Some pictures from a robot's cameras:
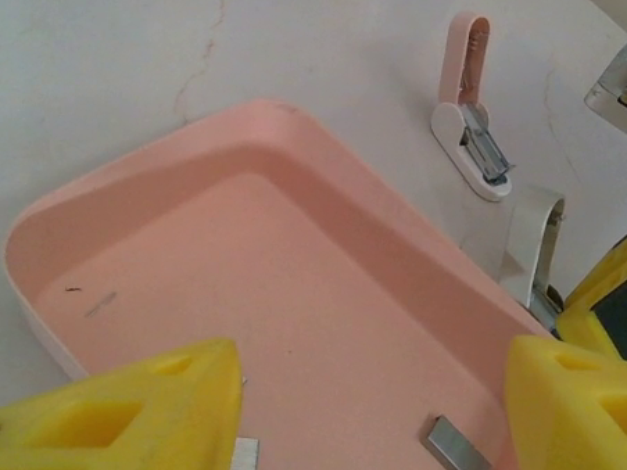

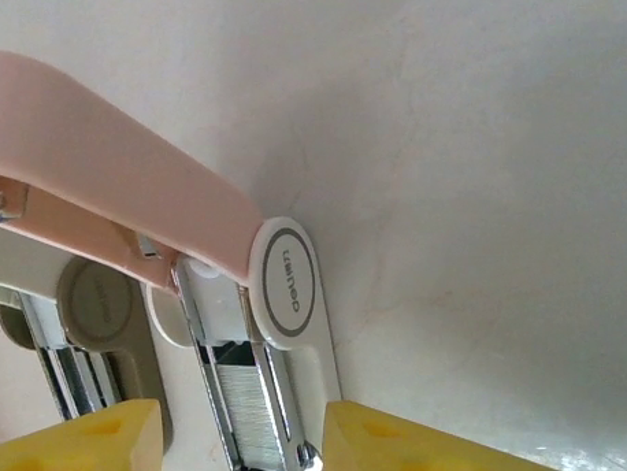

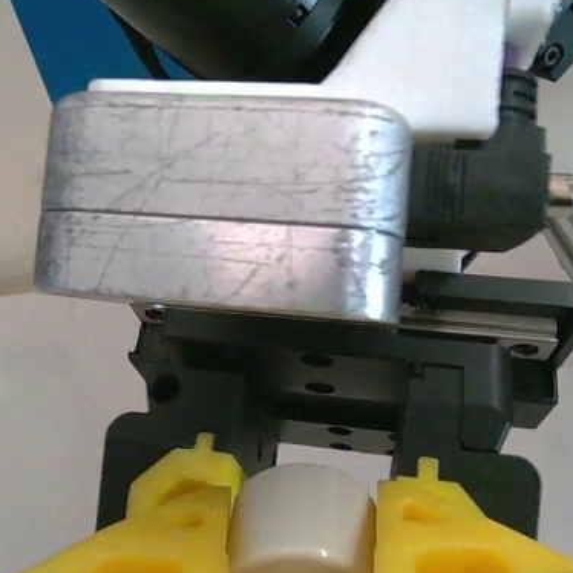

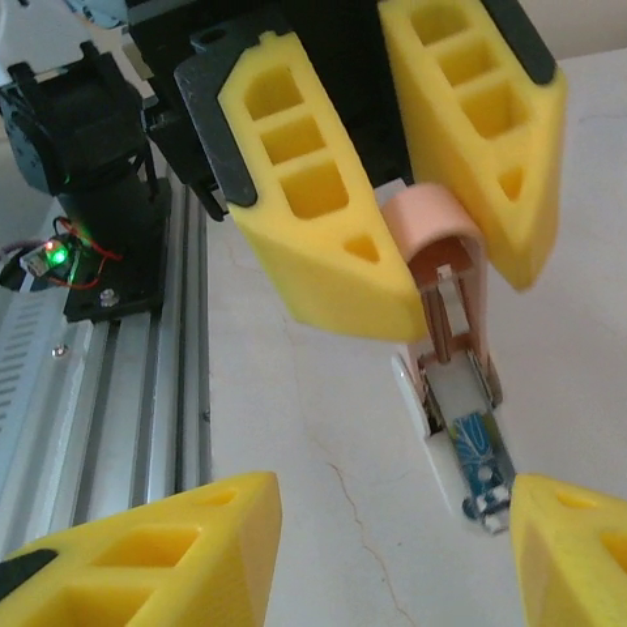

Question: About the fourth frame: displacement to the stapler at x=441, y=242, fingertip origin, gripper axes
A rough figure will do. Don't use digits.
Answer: Right: one centimetre, then up: four centimetres, then forward: three centimetres

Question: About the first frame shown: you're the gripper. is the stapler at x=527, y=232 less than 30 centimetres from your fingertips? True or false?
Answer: True

